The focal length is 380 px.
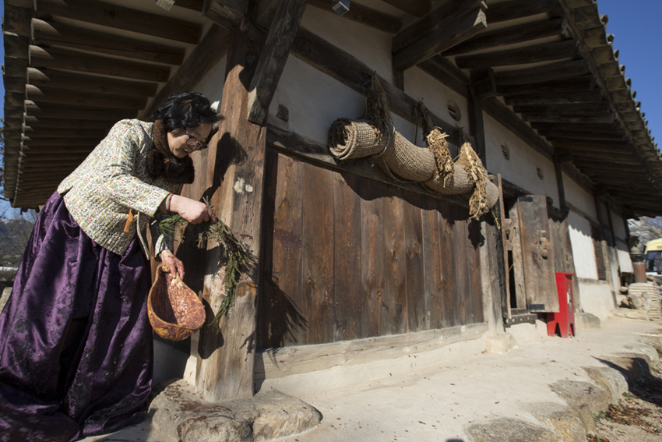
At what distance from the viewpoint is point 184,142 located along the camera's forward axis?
6.26 feet

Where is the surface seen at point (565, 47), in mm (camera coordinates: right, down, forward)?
(2281, -1698, 3757)

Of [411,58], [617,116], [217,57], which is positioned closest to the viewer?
[217,57]

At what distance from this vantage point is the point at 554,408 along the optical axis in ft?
7.66

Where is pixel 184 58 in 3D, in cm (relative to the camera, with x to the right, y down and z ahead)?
(-129, -142, 325)

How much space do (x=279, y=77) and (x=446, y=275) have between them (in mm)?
2510

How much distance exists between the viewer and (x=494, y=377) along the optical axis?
305 centimetres

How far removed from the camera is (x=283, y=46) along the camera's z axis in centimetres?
220

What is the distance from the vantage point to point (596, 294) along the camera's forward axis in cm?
802

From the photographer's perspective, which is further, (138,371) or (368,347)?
(368,347)

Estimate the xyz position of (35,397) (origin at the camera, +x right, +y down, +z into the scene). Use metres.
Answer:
(-1.22, 0.73, 1.56)

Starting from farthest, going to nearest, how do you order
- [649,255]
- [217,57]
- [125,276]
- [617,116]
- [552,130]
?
[649,255] > [552,130] > [617,116] > [217,57] > [125,276]

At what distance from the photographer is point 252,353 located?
2.05m

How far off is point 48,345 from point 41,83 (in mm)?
2773

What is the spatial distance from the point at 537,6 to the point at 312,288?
3.02 metres

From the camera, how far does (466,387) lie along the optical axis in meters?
2.74

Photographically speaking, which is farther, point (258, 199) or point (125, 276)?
point (258, 199)

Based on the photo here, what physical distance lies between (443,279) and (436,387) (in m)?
1.23

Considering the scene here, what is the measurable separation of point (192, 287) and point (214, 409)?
0.77 m

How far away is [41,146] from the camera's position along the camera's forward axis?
15.7 ft

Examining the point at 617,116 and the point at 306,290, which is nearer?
the point at 306,290

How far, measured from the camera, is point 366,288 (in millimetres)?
2891

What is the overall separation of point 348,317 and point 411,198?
1322 mm
